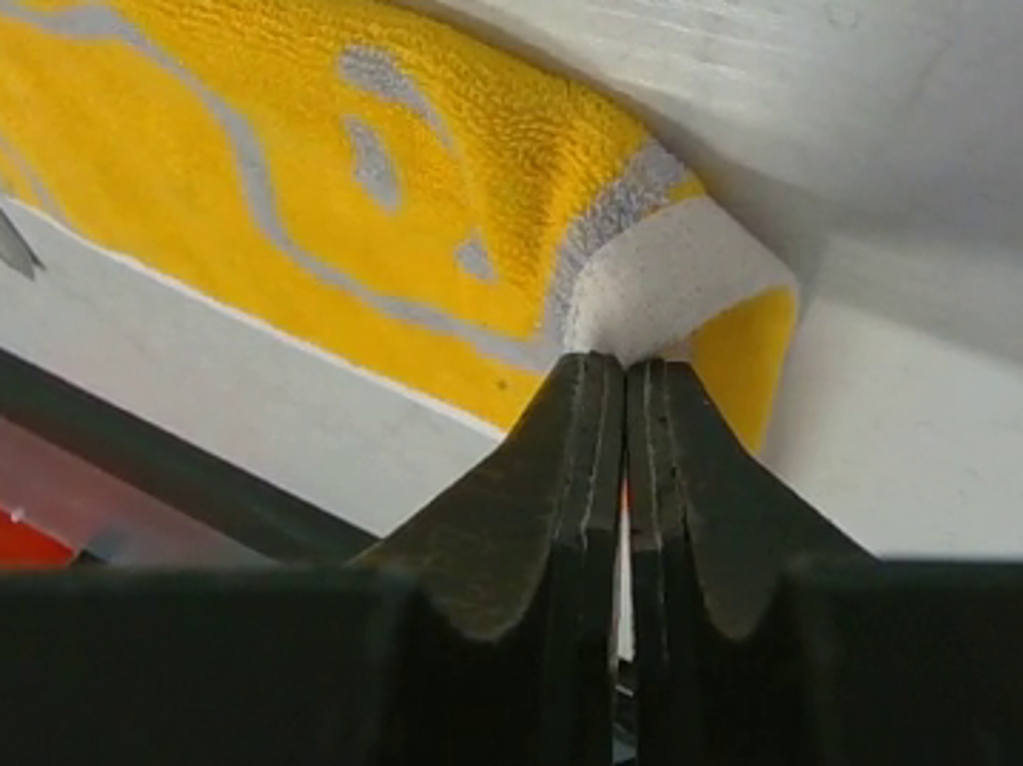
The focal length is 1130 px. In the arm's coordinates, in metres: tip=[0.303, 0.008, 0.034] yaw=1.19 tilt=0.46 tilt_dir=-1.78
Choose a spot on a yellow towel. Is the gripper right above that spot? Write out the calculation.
Yellow towel: at (354, 172)
Where the gripper would land: (698, 206)
Error right in the picture ≈ -0.059 m
Error up in the picture ≈ -0.016 m (as if seen from straight overhead; perspective puts the point's pixel above the landing spot)
Picture right, in the arm's axes = (cos(yaw), sin(yaw)) = (cos(1.19), sin(1.19)) = (0.372, 0.928)
Picture up, in the arm's axes = (-sin(yaw), cos(yaw)) = (-0.928, 0.372)
Move = error right × picture right + error up × picture up = -0.059 × (0.372, 0.928) + (-0.016) × (-0.928, 0.372) = (-0.007, -0.061) m
New position = tip + move = (0.303, 0.008) + (-0.007, -0.061) = (0.296, -0.053) m
Length of the move = √((-0.007)² + (-0.061)²) = 0.061 m
Lined up (within 0.02 m)? 0.061 ≥ 0.02, so no
